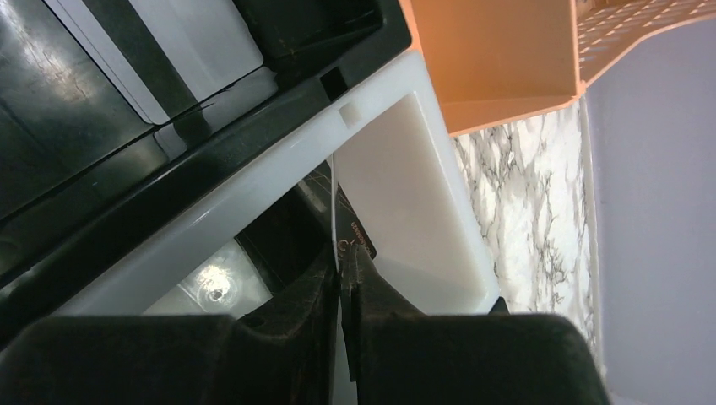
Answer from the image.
How far back from the lens is the point at [79, 233]? Use metres. No need to be exact. Digits only. Answer: 0.07
Depth estimate for the point at [228, 344], please. Use metres. No need to be exact. Digits only. Answer: 0.03
distance camera the point at [362, 146]
Use metres. No need to be exact. Digits only. Answer: 0.16
What's the camera depth reading for the point at [621, 252]? Use metres. No need to be exact. Digits only. Answer: 0.49
Which is nearest the camera out of the point at [302, 315] and the point at [662, 64]? Answer: point at [302, 315]
Determine whether the point at [670, 85] is positioned at a distance of less than 0.8 metres from the camera. (Y/N) Answer: Y.
